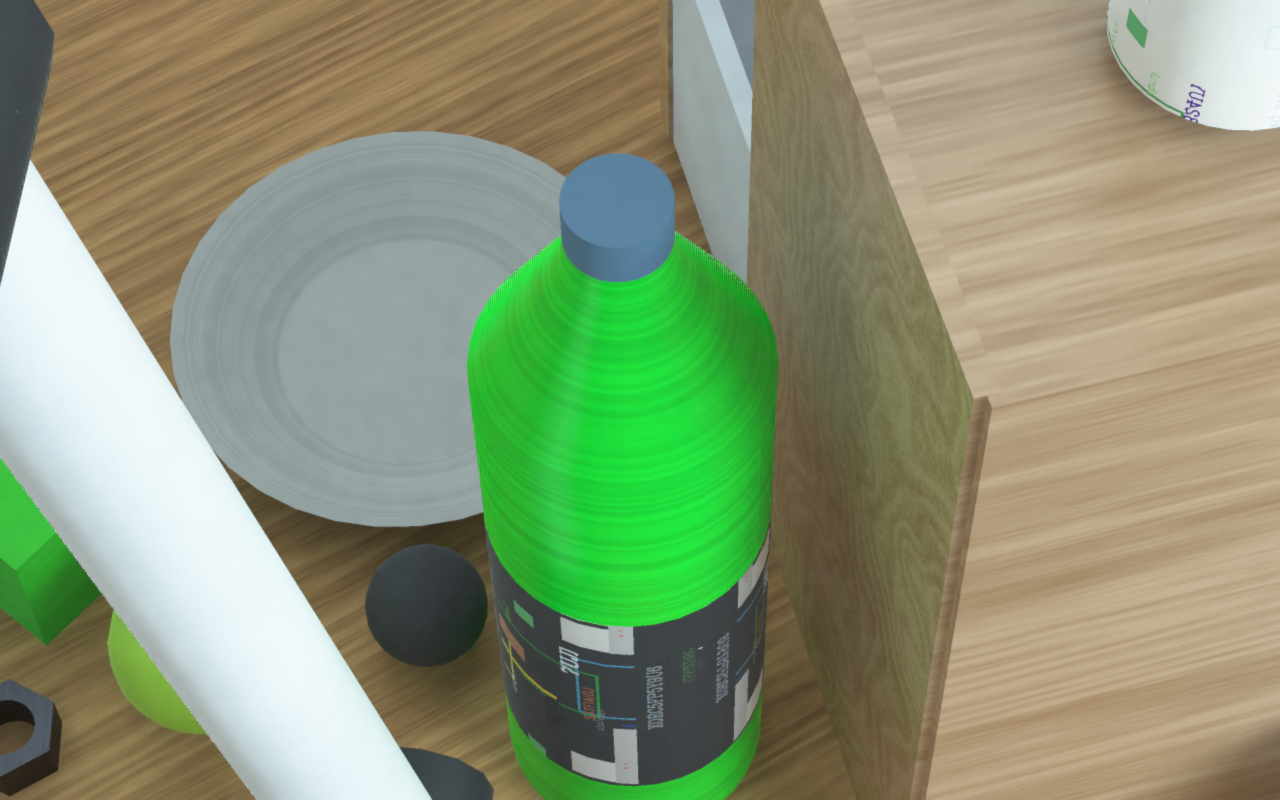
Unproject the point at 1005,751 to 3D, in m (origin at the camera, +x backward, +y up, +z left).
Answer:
(-0.889, -0.107, -0.111)

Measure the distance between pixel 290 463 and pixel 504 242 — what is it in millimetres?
126

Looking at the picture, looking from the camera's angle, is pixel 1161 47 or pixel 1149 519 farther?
pixel 1149 519

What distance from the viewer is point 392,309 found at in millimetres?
1110

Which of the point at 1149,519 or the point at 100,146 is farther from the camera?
the point at 100,146

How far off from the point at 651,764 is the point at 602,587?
0.12m

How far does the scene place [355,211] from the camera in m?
1.13

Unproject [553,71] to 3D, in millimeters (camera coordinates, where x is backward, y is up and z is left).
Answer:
(-1174, 132, 35)

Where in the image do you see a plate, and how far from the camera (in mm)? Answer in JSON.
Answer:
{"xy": [357, 320], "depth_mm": 1108}

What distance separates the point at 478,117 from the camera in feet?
3.81

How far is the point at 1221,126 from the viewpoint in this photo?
0.74 m

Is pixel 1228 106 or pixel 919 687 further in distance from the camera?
pixel 919 687

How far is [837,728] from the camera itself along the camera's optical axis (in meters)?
1.01

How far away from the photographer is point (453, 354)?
1.10 metres

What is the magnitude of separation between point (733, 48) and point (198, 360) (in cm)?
23.2

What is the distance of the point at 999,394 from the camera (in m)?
0.71

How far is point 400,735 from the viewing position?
1.02m

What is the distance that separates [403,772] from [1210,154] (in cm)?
28.2
